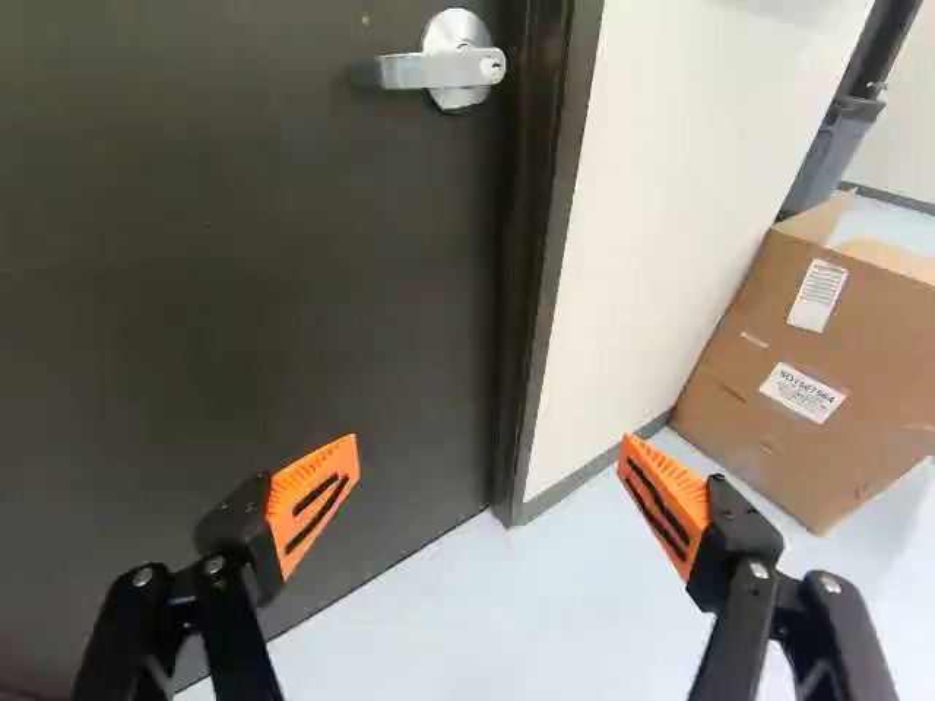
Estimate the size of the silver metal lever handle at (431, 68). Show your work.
Physical span ≈ 14.2 cm
Opposite edges: (355, 72), (505, 65)
Span in the image = √((505 - 355)² + (72 - 65)²) = 150 px
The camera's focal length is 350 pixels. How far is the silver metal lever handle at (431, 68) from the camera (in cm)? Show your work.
Distance = focal length × physical span / span in the image = 350 × 14.2 / 150 = 33.1 cm
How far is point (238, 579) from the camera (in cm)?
10.0
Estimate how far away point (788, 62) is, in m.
0.528
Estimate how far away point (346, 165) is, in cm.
36.6
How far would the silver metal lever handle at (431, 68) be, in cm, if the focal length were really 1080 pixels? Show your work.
Distance = focal length × physical span / span in the image = 1080 × 14.2 / 150 = 102.2 cm
